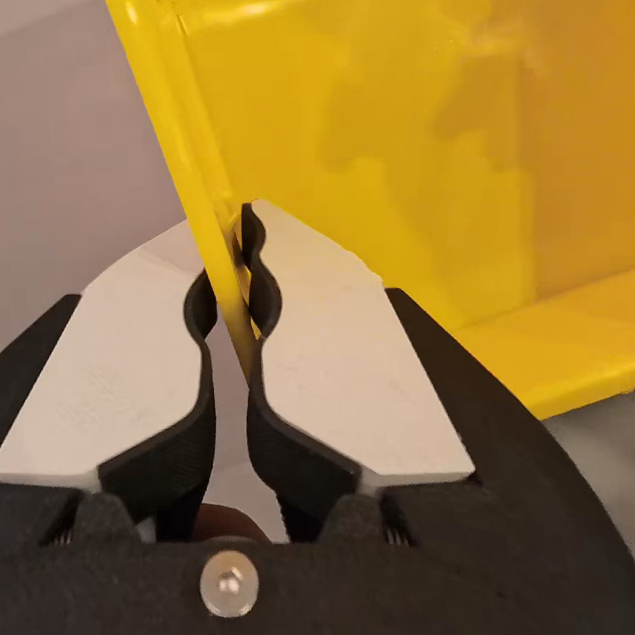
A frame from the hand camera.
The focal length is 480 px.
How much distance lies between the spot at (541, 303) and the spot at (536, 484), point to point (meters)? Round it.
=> ~0.18 m.
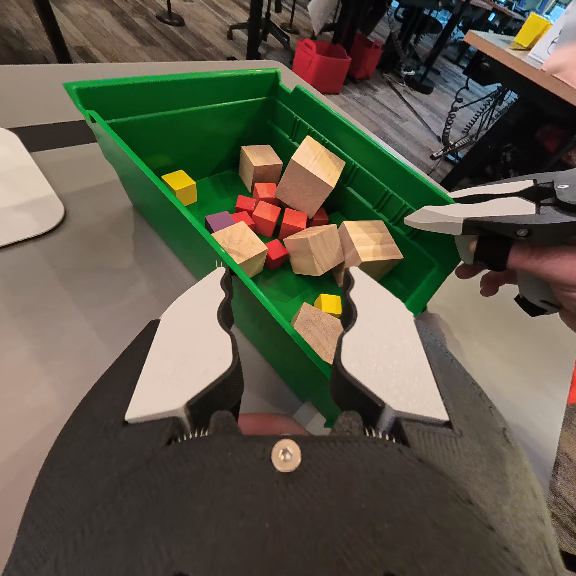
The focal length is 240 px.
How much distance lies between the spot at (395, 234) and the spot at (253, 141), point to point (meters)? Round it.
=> ~0.21 m.
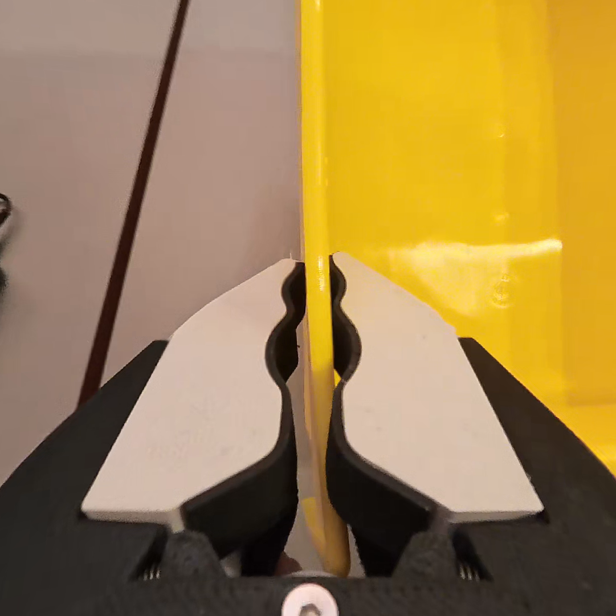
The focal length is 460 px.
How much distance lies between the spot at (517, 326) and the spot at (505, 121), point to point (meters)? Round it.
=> ~0.09 m.
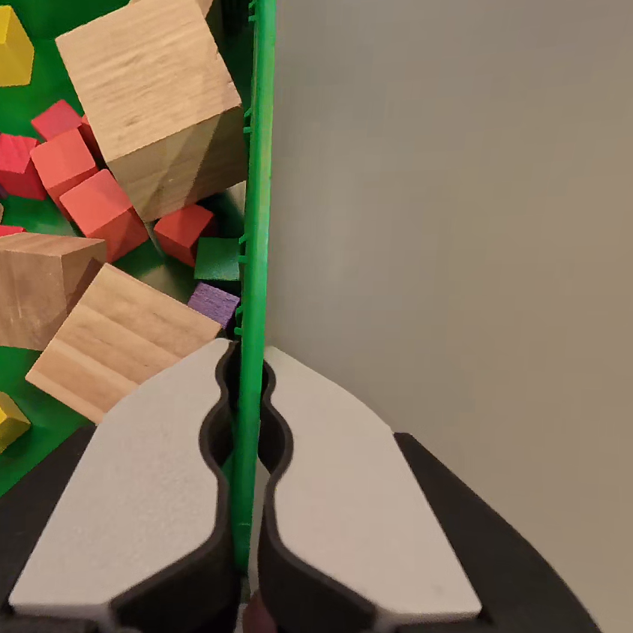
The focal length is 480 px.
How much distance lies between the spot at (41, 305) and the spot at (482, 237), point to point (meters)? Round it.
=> ~0.19 m.
